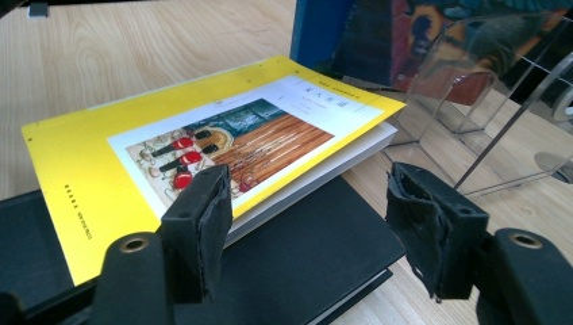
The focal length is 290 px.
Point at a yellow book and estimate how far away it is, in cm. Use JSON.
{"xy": [264, 118], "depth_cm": 21.5}
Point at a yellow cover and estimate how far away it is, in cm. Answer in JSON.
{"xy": [100, 207], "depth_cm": 15.0}
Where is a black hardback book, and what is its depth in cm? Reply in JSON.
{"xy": [311, 260], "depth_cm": 16.1}
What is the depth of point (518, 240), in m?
0.063
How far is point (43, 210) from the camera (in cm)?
16.3
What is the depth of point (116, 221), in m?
0.146
